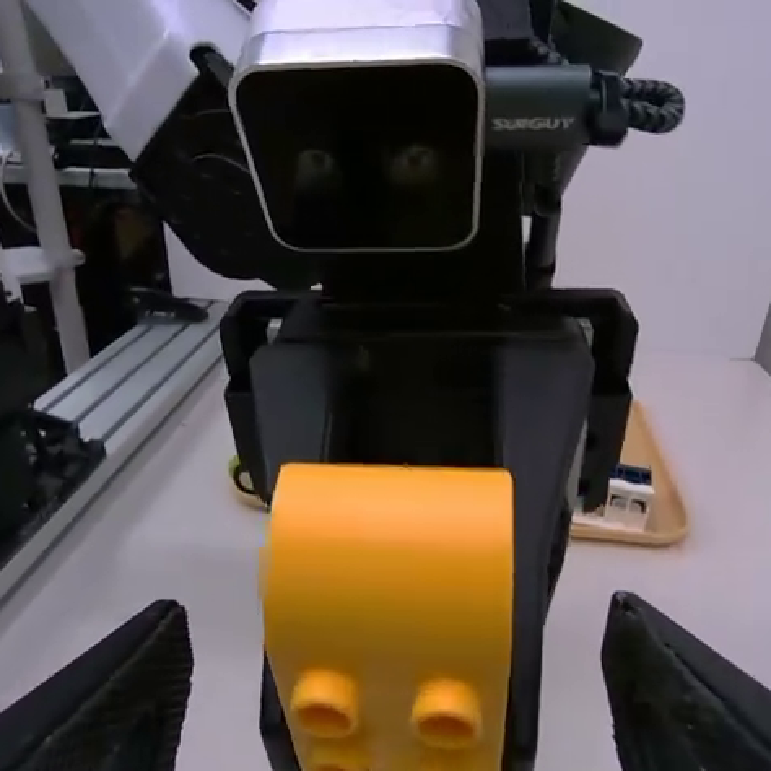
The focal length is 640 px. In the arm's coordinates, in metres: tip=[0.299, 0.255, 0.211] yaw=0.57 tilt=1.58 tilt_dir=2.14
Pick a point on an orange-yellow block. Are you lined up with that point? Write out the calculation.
Orange-yellow block: at (386, 609)
Going straight down, the gripper lands at: (395, 631)
Offset right in the image ~ -0.002 m
Offset up in the image ~ -0.011 m (measured in the arm's xy plane; from this camera angle, the point appears above the landing spot)
Image right, in the arm's axes = (cos(yaw), sin(yaw)) = (cos(0.57), sin(0.57)) = (0.842, 0.540)
Image up, in the arm's axes = (-sin(yaw), cos(yaw)) = (-0.540, 0.842)
Move = offset right * image right + offset up * image up = -0.002 * (0.842, 0.540) + (-0.011) * (-0.540, 0.842) = (0.004, -0.010) m
Goal = tip + move = (0.299, 0.255) + (0.004, -0.010) = (0.303, 0.245) m
Length of the move = sqrt(0.004**2 + (-0.010)**2) = 0.011 m
Lined up (within 0.02 m)? 0.011 < 0.02, so yes
